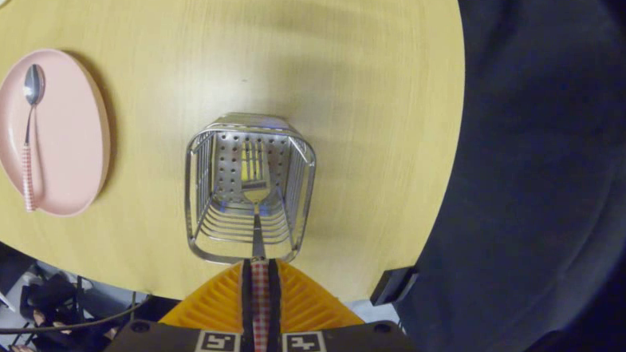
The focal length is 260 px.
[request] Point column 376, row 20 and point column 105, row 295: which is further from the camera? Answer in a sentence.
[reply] Comparing point column 105, row 295 and point column 376, row 20, the more distant object is point column 105, row 295.
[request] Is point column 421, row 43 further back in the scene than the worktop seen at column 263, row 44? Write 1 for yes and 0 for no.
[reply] 1
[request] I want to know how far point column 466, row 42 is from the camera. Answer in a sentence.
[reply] By my estimate, point column 466, row 42 is 258 mm from the camera.
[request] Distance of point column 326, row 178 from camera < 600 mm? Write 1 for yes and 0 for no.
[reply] 1
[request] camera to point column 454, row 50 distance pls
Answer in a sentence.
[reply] Point column 454, row 50 is at a depth of 246 mm.
